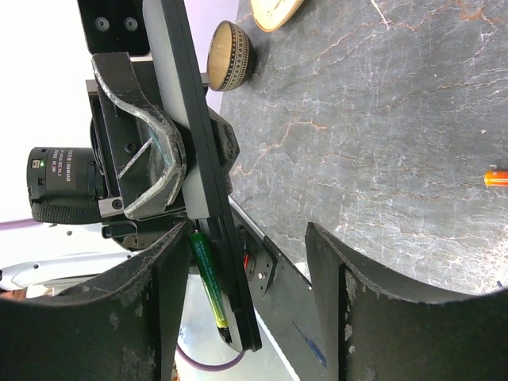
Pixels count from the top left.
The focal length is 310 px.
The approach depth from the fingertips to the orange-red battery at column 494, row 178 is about 2.1 in.
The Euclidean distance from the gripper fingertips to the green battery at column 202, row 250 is 1.1 in.
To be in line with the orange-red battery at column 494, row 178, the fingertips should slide 6.5 in to the right.
